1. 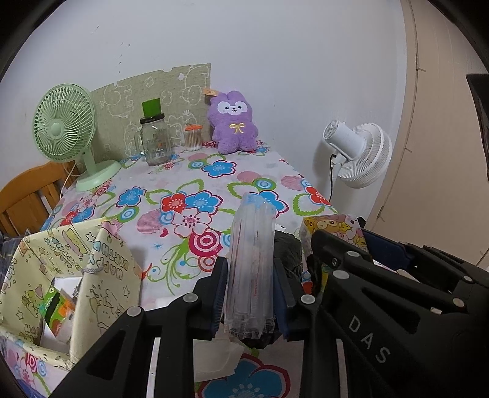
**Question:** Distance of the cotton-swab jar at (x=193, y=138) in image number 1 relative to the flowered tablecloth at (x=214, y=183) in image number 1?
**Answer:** approx 23.9 cm

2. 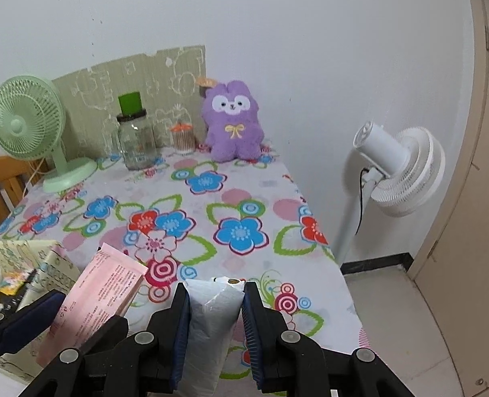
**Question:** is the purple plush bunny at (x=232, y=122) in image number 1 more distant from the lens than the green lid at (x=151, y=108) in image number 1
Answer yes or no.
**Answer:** Yes

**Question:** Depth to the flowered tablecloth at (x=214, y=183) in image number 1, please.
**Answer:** I'd estimate 39.1 cm.

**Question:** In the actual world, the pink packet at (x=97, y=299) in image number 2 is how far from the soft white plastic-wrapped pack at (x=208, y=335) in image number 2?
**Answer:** My estimate is 6.7 cm.

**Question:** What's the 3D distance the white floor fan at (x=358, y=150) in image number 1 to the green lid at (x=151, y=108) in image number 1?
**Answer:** It's about 70.1 cm.

